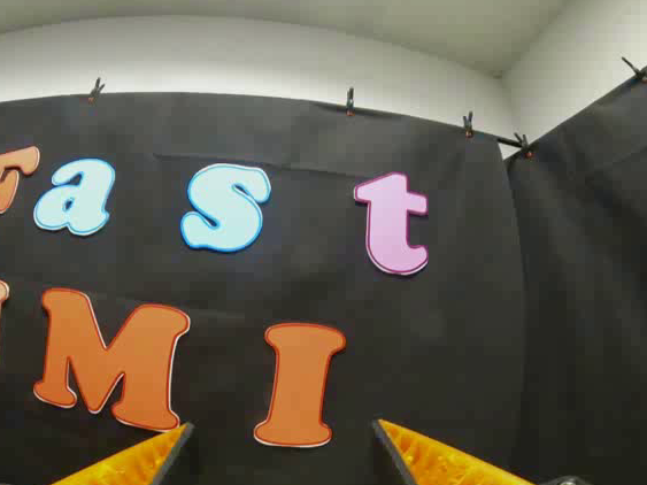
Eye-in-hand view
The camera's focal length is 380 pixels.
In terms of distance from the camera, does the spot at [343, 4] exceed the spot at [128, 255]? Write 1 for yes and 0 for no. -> 1
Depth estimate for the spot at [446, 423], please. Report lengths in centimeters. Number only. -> 72.3
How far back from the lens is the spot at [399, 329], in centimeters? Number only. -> 80.7
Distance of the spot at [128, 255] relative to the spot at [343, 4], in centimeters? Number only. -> 244.6
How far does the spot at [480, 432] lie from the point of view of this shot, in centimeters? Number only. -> 71.8
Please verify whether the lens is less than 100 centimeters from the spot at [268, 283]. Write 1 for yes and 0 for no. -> 1
